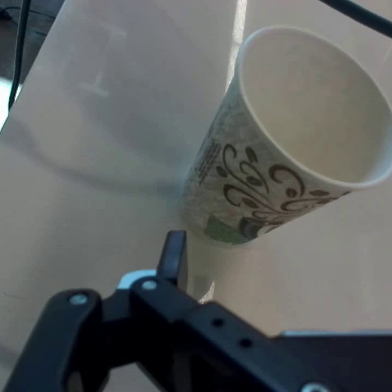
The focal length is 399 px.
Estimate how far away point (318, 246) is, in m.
0.292
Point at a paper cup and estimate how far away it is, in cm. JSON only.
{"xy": [246, 190], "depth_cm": 18.7}
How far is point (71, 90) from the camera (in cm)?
26.3
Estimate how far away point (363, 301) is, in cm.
28.7
